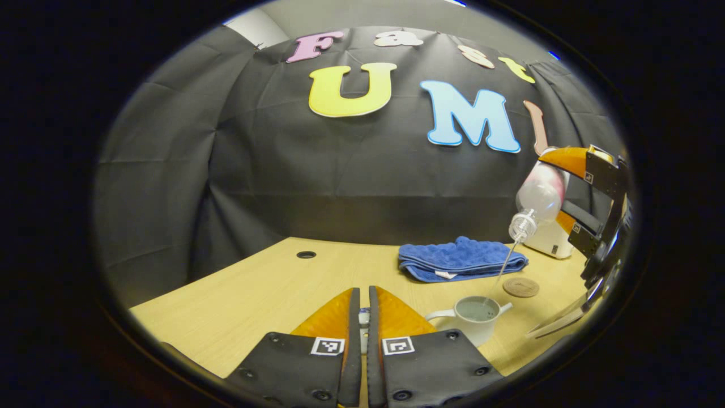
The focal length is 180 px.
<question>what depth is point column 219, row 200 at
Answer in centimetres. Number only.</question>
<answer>55.6</answer>
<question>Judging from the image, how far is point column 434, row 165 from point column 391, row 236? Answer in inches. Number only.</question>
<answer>11.9</answer>
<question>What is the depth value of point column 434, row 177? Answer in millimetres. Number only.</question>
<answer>546</answer>
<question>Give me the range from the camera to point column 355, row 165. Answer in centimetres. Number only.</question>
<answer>55.8</answer>
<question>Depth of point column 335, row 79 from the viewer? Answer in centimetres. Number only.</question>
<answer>53.1</answer>
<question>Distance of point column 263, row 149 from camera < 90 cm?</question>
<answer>yes</answer>
